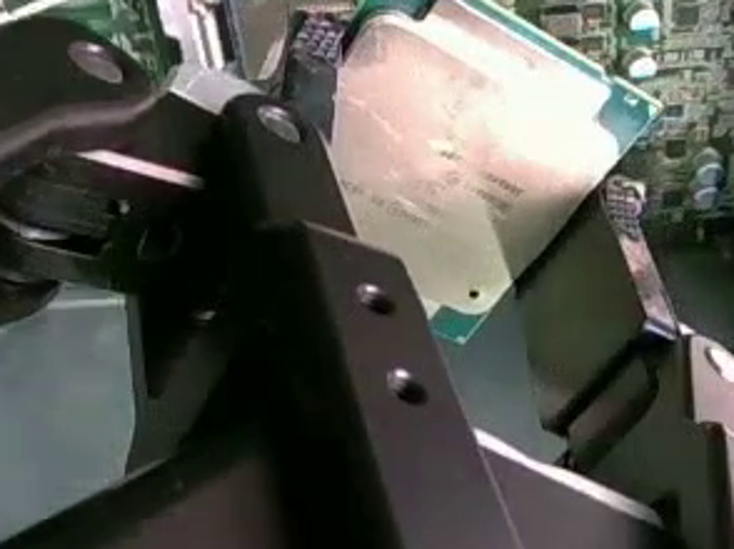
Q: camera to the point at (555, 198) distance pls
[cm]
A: 15.1 cm
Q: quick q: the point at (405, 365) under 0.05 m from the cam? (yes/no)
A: no
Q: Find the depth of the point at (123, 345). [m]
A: 0.333 m
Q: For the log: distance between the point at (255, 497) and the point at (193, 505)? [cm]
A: 0.5 cm
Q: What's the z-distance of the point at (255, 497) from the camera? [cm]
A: 7.4 cm
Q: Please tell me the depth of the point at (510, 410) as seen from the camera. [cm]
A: 29.3 cm
